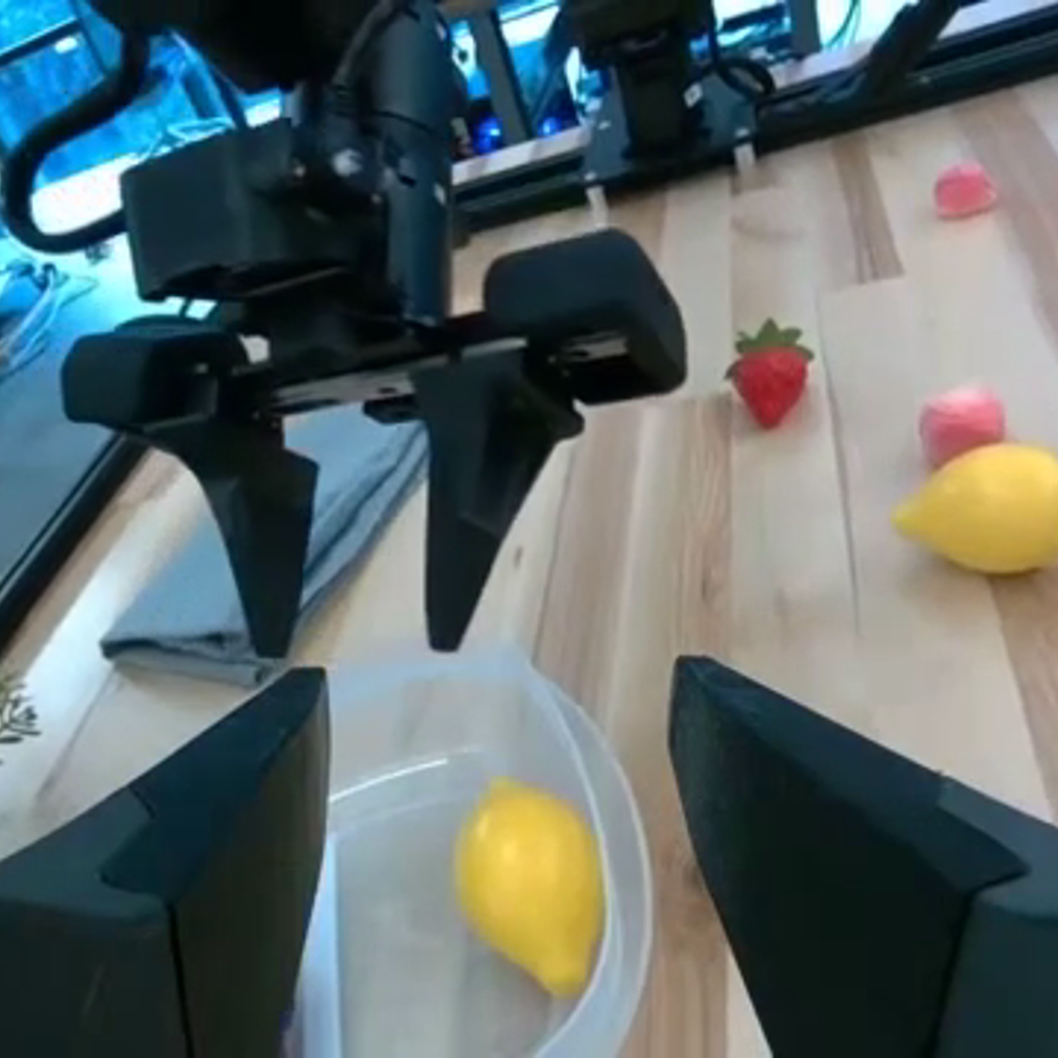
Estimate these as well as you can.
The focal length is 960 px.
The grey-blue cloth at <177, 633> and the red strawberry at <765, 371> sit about 11.8 inches from each other.
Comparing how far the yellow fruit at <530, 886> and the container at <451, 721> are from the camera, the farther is the container.
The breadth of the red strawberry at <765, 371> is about 1.4 inches.
